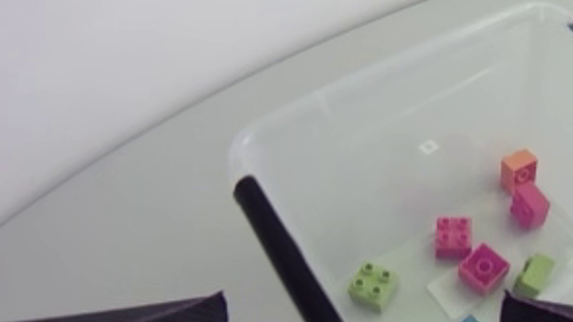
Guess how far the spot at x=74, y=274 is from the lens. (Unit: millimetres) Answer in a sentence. The spot at x=74, y=274 appears at a camera distance of 465 millimetres.
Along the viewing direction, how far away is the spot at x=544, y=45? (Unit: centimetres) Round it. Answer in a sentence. In camera coordinates, the spot at x=544, y=45 has a depth of 31 centimetres.
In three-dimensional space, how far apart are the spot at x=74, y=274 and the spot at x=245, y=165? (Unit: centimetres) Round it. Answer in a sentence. As the crow flies, the spot at x=74, y=274 to the spot at x=245, y=165 is 34 centimetres.
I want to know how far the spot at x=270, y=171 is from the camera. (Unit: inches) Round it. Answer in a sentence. Looking through the camera, the spot at x=270, y=171 is about 11 inches away.
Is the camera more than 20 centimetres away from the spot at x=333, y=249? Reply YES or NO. YES
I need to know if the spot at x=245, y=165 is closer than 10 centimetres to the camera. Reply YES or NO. NO
